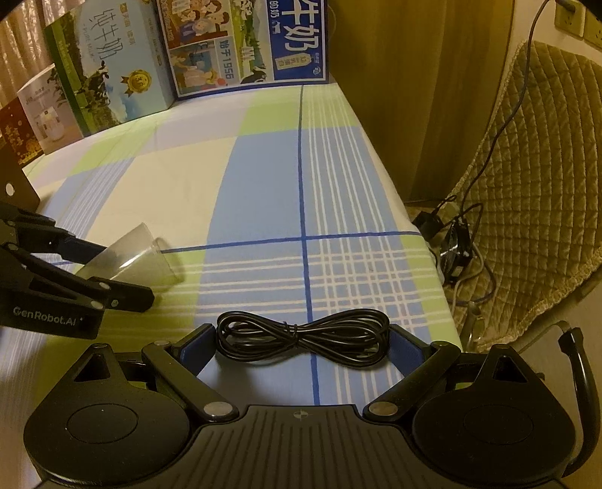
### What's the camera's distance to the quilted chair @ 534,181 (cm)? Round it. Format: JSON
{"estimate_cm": 39}

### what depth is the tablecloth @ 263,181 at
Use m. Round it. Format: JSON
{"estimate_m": 0.25}

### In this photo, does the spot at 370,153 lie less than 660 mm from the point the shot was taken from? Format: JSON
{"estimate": true}

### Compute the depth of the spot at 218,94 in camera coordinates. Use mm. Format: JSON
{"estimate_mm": 418}

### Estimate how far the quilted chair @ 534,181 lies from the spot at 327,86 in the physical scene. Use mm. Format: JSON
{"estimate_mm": 439}

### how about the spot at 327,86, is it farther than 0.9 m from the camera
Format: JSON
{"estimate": false}

